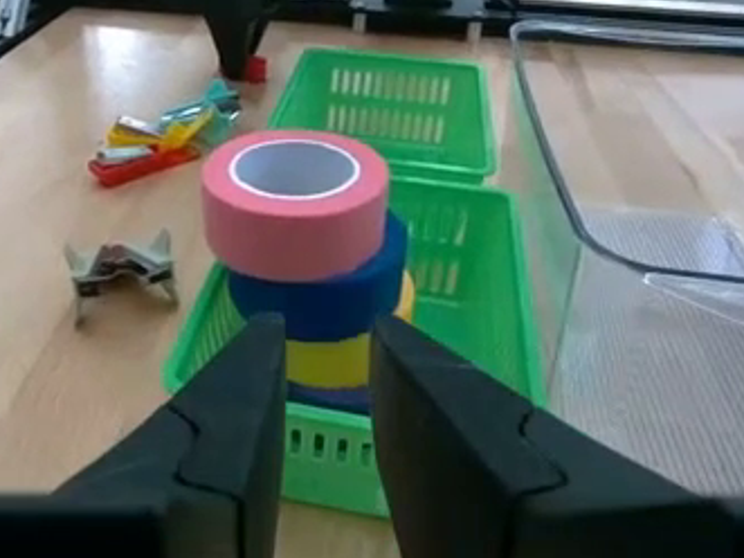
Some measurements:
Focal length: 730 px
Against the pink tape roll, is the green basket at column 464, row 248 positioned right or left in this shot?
right
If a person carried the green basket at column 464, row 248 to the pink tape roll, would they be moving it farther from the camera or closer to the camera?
closer
